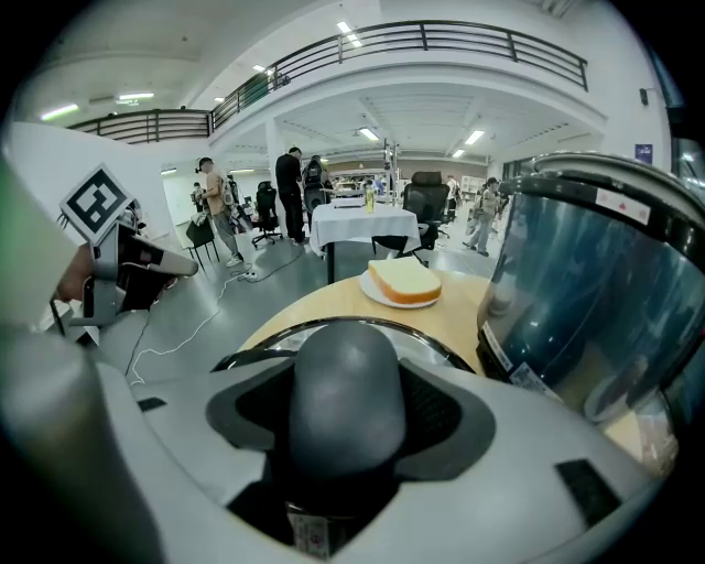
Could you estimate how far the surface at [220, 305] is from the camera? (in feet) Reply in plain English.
The range from the camera to the surface at [220, 305] is 4.7 feet.

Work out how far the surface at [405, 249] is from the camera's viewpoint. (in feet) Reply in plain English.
The camera is separated from the surface at [405, 249] by 3.5 feet.

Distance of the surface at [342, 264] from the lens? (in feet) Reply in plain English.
The surface at [342, 264] sits 6.9 feet from the camera.

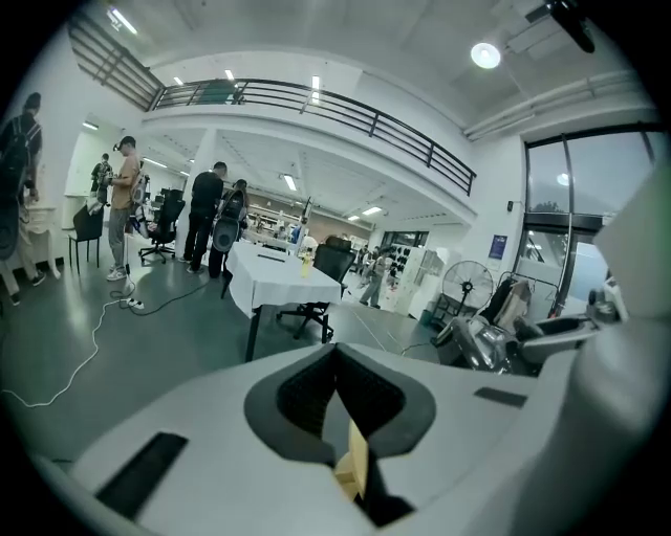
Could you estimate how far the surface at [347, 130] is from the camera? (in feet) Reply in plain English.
The range from the camera to the surface at [347, 130] is 6.8 feet.

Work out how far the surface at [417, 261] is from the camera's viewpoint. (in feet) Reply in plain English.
The camera is separated from the surface at [417, 261] by 12.2 feet.

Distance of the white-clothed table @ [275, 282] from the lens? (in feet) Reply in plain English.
The white-clothed table @ [275, 282] sits 2.6 feet from the camera.

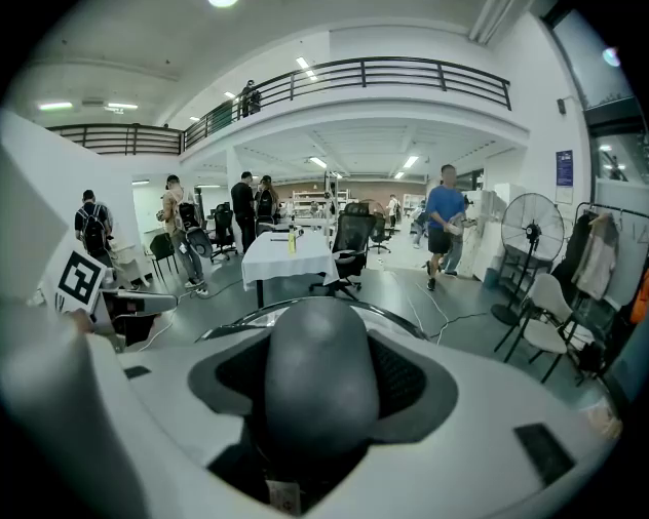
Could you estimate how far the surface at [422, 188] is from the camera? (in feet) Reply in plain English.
The range from the camera to the surface at [422, 188] is 14.7 feet.

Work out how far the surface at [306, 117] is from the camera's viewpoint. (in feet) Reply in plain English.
The camera is separated from the surface at [306, 117] by 6.3 feet.

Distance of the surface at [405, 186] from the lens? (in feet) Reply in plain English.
The surface at [405, 186] sits 15.3 feet from the camera.

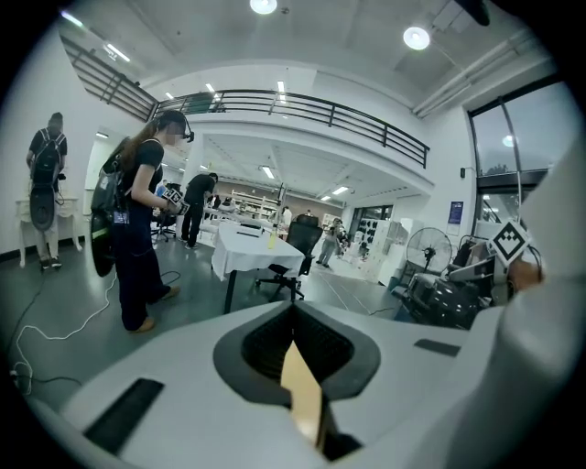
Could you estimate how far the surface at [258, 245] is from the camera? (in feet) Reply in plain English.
The range from the camera to the surface at [258, 245] is 3.6 feet.

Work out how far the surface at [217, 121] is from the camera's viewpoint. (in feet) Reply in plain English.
The camera is separated from the surface at [217, 121] by 7.3 feet.

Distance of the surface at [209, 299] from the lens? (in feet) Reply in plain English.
The surface at [209, 299] sits 4.1 feet from the camera.

